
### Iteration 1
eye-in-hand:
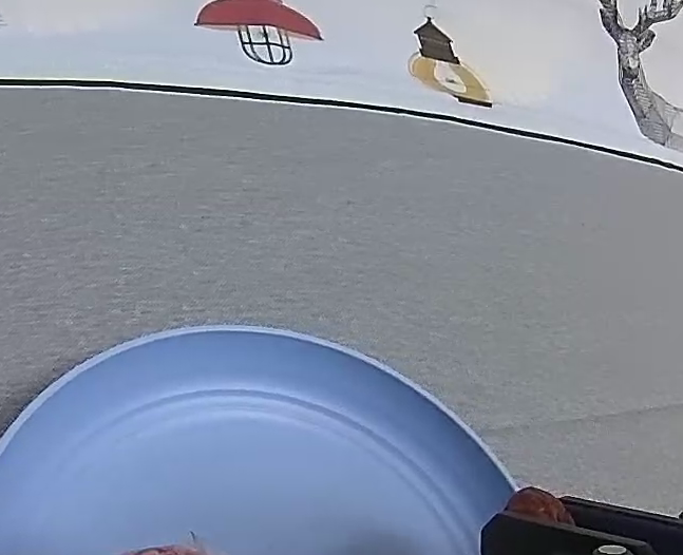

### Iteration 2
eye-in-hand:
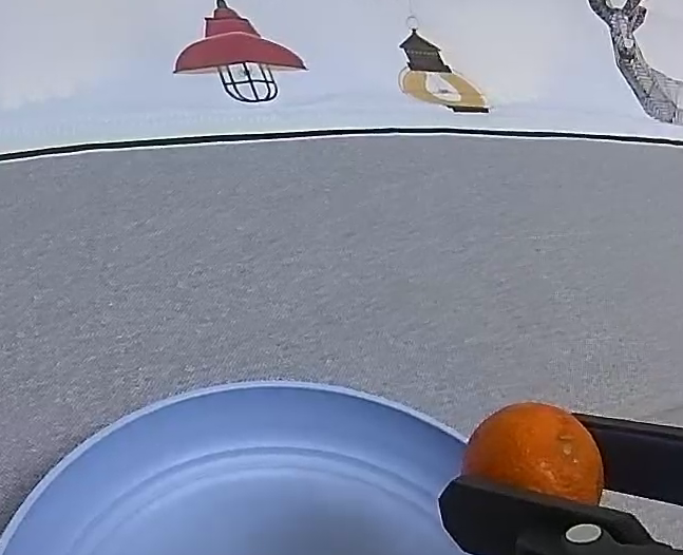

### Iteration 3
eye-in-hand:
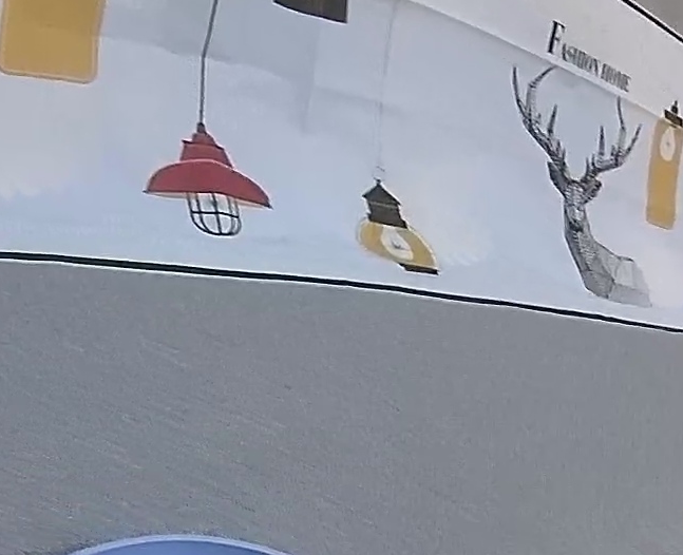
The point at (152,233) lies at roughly 420 mm from the camera.
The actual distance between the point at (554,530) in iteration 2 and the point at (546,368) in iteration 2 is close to 209 mm.
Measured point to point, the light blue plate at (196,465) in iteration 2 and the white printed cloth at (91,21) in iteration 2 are 285 mm apart.
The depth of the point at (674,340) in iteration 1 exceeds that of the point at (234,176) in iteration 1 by 80 mm.
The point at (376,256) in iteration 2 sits 372 mm from the camera.
